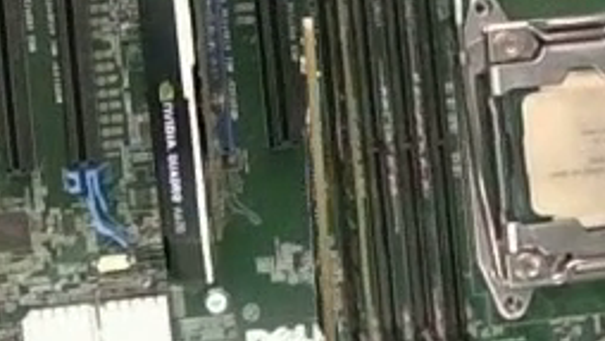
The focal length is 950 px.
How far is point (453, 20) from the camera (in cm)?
29.8
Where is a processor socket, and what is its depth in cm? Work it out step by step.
Pixel: (591, 182)
Edge pixels: (570, 17), (603, 277)
Span in pixels = √((603 - 570)² + (277 - 17)²) = 262 px
Actual span ≈ 8.3 cm
Depth = focal length × actual span / span in pixels = 950 × 8.3 / 262 = 30.1 cm
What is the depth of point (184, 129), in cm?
22.5
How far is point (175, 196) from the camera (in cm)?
22.5
